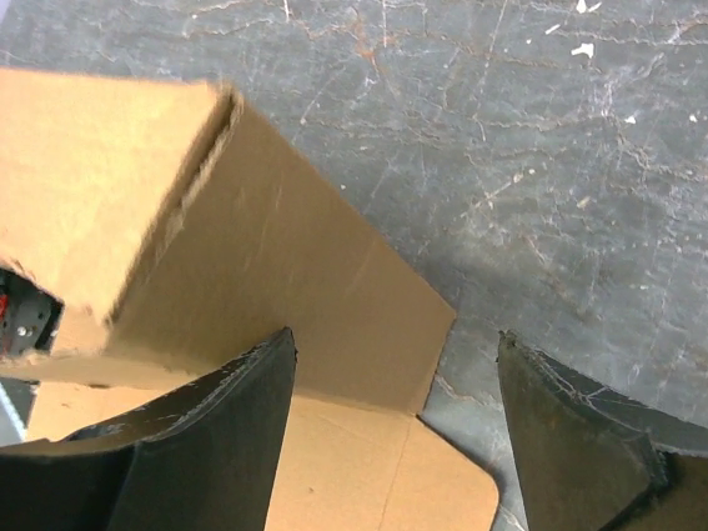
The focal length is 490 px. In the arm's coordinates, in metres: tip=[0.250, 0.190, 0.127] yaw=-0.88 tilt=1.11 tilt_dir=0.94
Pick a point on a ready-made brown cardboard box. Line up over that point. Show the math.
Ready-made brown cardboard box: at (184, 235)
Spot straight below the gripper: (493, 351)
Gap right in the picture ≈ -0.020 m
Gap up in the picture ≈ 0.020 m
Picture right, in the arm's axes = (cos(yaw), sin(yaw)) = (cos(-0.88), sin(-0.88)) = (0.637, -0.771)
Picture up, in the arm's axes = (-sin(yaw), cos(yaw)) = (0.771, 0.637)
Move = gap right * picture right + gap up * picture up = -0.020 * (0.637, -0.771) + 0.020 * (0.771, 0.637) = (0.003, 0.028) m
Goal = tip + move = (0.250, 0.190) + (0.003, 0.028) = (0.253, 0.218) m
Length of the move = sqrt(0.003^2 + 0.028^2) = 0.028 m
Already lined up (within 0.02 m)? 0.028 >= 0.02, so no
